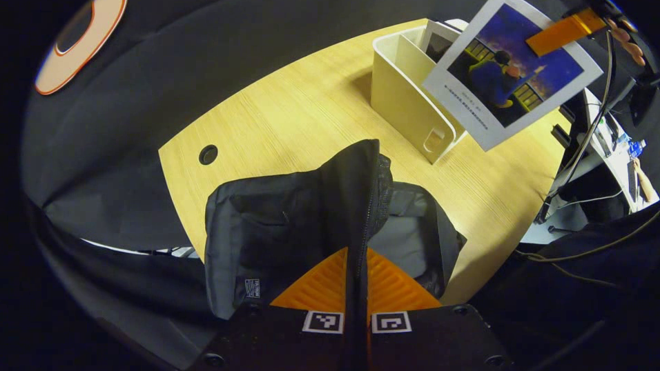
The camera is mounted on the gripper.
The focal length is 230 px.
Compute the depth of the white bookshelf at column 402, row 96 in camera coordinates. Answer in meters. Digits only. 0.359
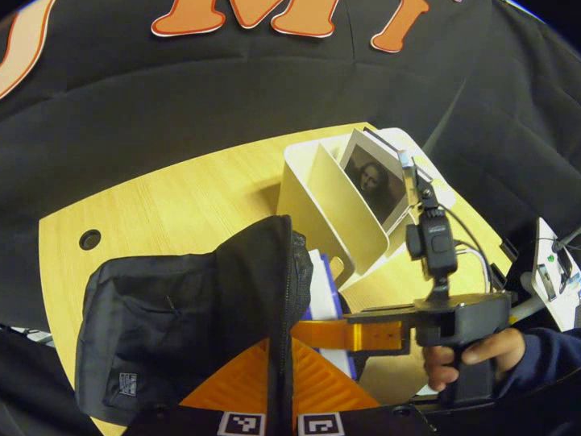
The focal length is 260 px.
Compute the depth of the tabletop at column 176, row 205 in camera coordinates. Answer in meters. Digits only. 0.537
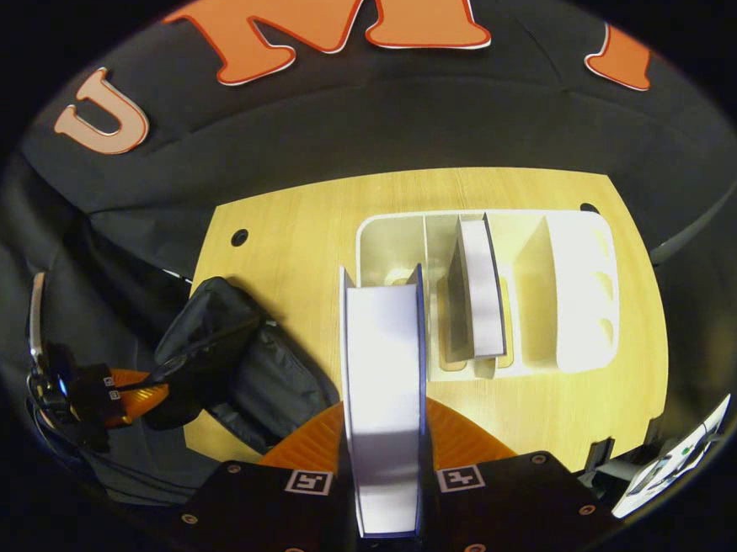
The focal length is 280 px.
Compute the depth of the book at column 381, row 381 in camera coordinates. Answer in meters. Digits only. 0.116
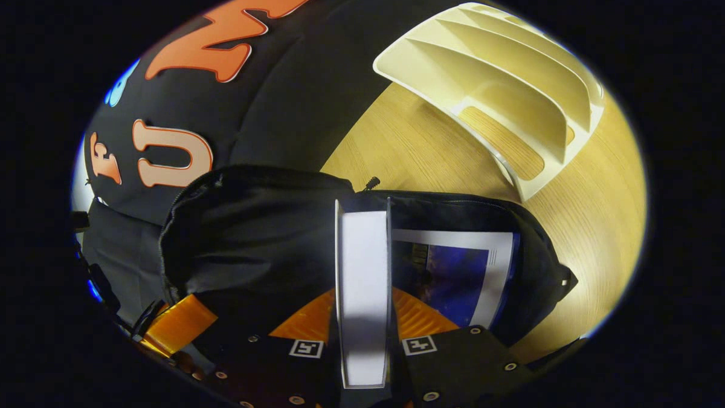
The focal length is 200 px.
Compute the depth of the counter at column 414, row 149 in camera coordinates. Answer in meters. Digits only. 0.365
